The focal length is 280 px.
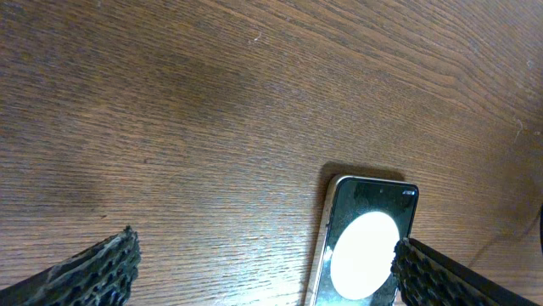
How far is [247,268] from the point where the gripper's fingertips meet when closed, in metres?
0.05

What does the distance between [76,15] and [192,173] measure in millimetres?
73

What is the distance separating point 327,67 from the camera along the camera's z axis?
14.9cm

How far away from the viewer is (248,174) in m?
0.14

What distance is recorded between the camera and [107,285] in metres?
0.08

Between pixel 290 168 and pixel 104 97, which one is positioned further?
pixel 290 168

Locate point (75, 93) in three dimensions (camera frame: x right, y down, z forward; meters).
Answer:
(-0.073, -0.022, 0.101)

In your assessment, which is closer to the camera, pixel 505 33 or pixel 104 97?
pixel 104 97

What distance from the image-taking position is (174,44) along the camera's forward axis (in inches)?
4.51

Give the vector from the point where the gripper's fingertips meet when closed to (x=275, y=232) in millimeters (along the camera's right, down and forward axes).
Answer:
(3, 8, 52)

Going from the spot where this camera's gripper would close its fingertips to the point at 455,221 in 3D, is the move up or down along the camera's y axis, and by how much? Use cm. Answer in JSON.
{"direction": "down", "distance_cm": 2.1}

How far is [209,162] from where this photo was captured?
0.416ft

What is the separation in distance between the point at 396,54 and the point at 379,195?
0.290ft

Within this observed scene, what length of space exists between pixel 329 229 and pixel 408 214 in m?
0.07

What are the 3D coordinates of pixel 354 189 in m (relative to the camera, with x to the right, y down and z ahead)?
(0.047, 0.020, 0.157)

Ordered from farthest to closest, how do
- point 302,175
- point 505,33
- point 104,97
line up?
point 505,33
point 302,175
point 104,97

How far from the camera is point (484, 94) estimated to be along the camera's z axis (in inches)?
8.64

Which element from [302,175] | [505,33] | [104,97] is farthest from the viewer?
[505,33]

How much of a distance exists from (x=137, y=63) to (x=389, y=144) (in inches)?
5.88

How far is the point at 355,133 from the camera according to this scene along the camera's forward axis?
0.16 meters

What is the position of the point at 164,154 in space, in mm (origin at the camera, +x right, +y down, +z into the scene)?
(-46, 0, 118)

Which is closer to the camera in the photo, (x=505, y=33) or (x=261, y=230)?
(x=261, y=230)

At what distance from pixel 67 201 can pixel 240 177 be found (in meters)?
0.07

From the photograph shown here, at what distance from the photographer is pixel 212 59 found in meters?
0.12

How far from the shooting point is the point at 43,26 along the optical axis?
9.5cm

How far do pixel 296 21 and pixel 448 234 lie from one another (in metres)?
0.20

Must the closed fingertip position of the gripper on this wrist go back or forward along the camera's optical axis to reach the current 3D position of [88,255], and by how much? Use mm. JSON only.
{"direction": "back", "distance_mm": 21}
